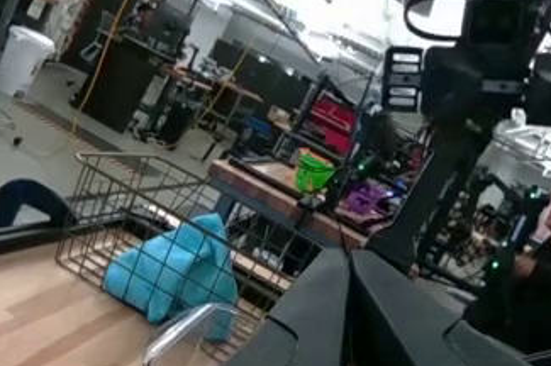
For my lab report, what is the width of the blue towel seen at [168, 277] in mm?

85

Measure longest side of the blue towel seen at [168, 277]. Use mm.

136

